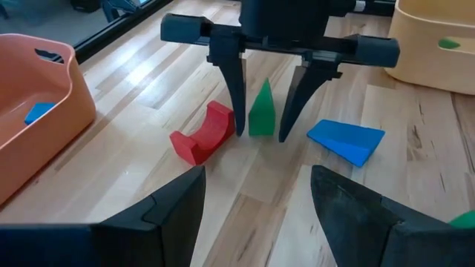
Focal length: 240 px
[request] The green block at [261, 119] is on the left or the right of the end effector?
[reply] right
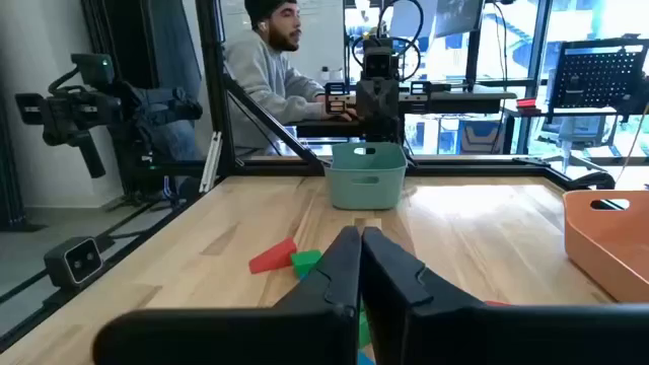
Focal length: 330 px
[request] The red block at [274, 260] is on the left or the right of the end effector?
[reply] left
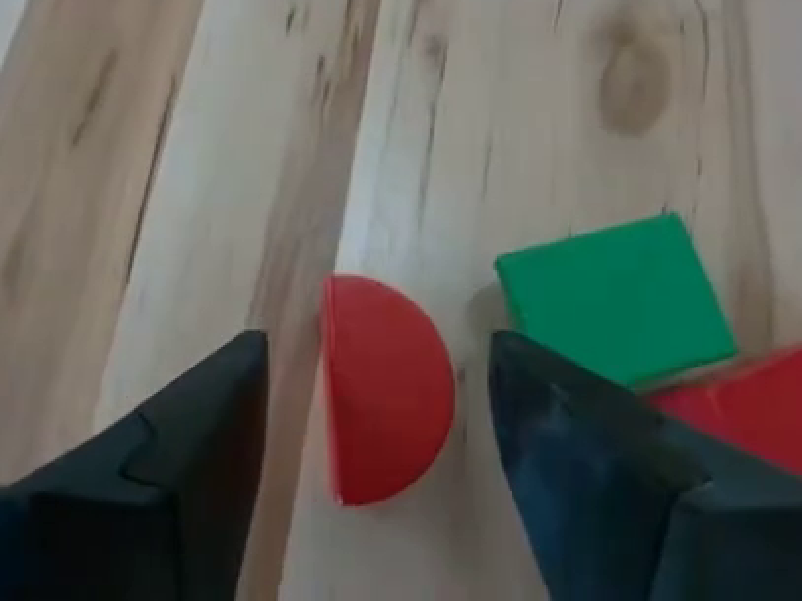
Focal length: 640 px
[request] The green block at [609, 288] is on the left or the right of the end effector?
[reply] right
